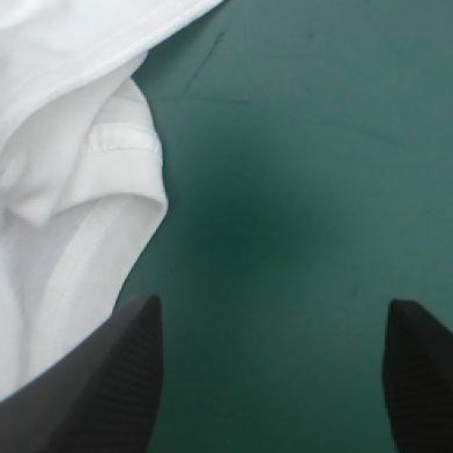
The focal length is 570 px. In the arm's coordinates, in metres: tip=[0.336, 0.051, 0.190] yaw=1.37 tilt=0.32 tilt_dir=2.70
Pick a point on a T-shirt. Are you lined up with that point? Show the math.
T-shirt: at (34, 199)
Where the gripper would land: (249, 252)
Gap right in the picture ~ -0.083 m
Gap up in the picture ~ 0.021 m
Picture right, in the arm's axes = (cos(yaw), sin(yaw)) = (cos(1.37), sin(1.37)) = (0.199, 0.980)
Picture up, in the arm's axes = (-sin(yaw), cos(yaw)) = (-0.980, 0.199)
Move = gap right * picture right + gap up * picture up = -0.083 * (0.199, 0.980) + 0.021 * (-0.980, 0.199) = (-0.037, -0.077) m
Goal = tip + move = (0.336, 0.051) + (-0.037, -0.077) = (0.299, -0.026) m
Distance to move = sqrt((-0.037)**2 + (-0.077)**2) = 0.085 m
Lined up (within 0.02 m)? 0.085 >= 0.02, so no
